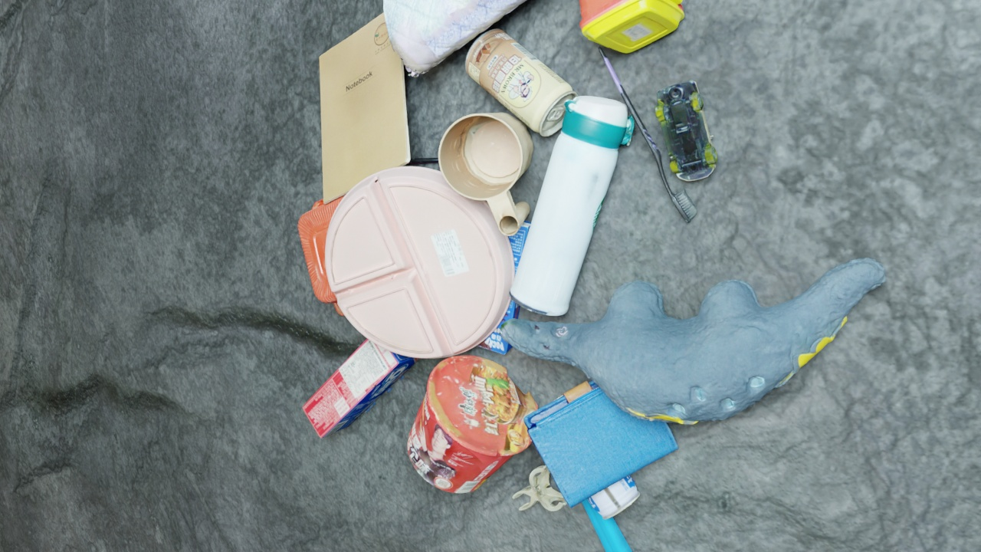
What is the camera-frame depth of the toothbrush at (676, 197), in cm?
67.1
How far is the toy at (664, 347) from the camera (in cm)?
66.5
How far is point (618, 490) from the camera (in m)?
0.748
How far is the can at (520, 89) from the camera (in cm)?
73.1
